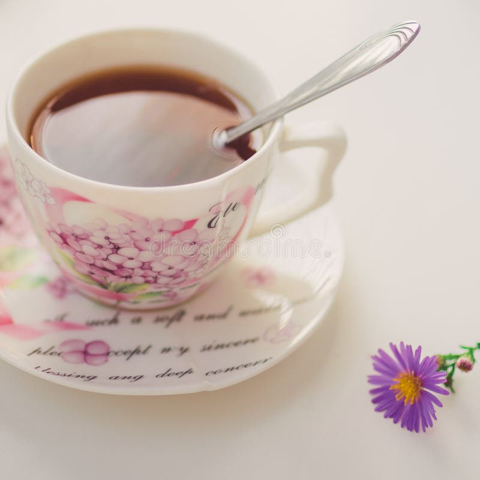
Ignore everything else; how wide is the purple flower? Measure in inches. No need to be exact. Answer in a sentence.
Width-wise, the purple flower comes in at 1 inch.

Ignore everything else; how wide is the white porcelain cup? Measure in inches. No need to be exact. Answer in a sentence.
Width-wise, the white porcelain cup comes in at 3 inches.

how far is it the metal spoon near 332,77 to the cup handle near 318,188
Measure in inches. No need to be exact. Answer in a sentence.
From the metal spoon near 332,77 to the cup handle near 318,188 it is 2 inches.

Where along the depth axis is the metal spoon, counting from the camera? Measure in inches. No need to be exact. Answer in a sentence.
In this image, the depth of the metal spoon is roughly 11 inches.

